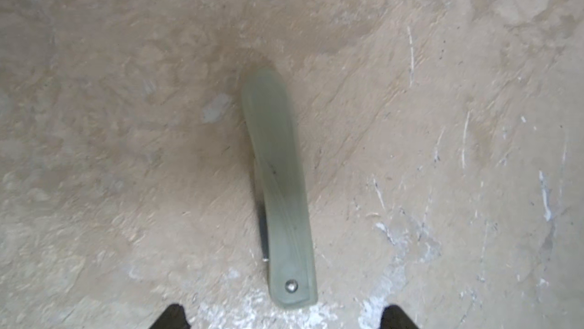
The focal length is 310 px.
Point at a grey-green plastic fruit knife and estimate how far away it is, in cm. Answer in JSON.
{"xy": [265, 105], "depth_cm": 14.1}
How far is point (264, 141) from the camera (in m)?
0.141
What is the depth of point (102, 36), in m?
0.129
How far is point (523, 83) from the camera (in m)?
0.163
